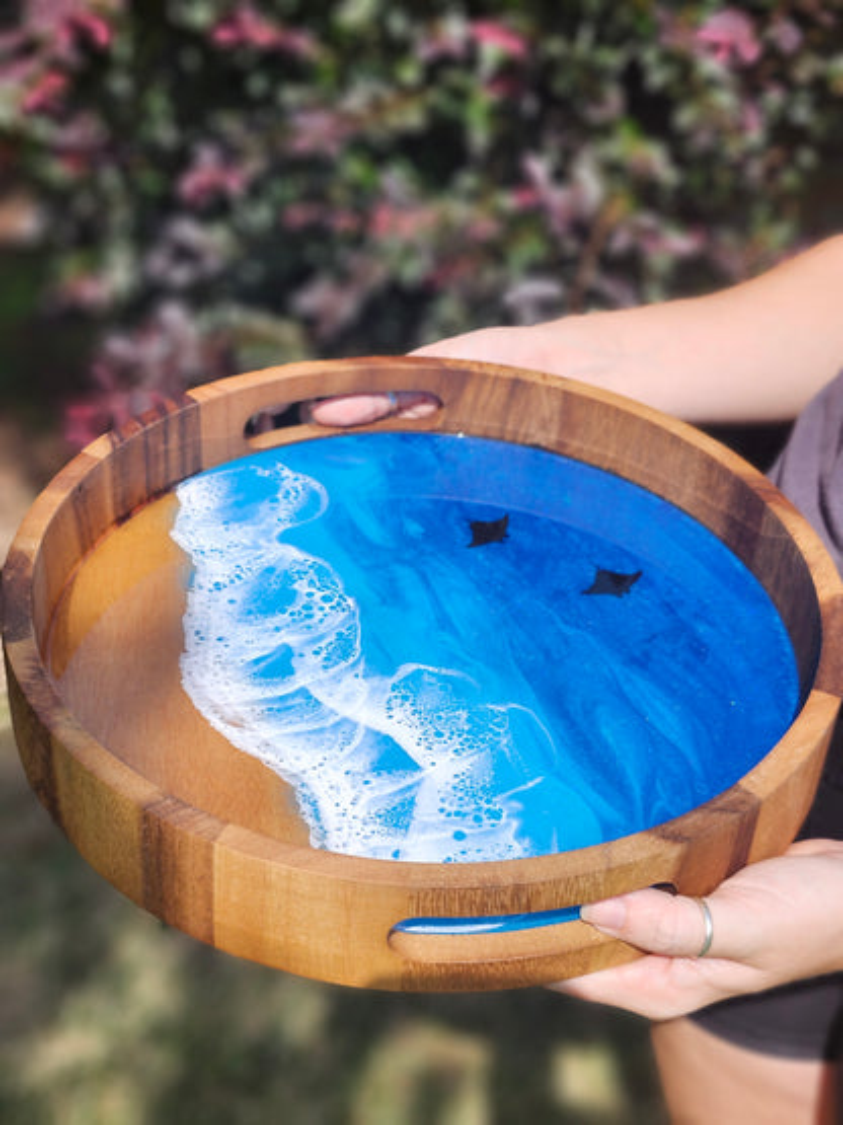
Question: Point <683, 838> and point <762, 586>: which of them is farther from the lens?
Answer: point <762, 586>

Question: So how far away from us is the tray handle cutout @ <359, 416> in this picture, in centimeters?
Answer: 101.9

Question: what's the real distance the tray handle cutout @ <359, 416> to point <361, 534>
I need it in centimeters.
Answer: 7.8

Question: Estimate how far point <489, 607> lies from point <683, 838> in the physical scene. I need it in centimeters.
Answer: 19.9

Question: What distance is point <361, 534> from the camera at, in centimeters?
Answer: 96.9

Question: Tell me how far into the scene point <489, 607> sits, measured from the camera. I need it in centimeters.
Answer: 93.7

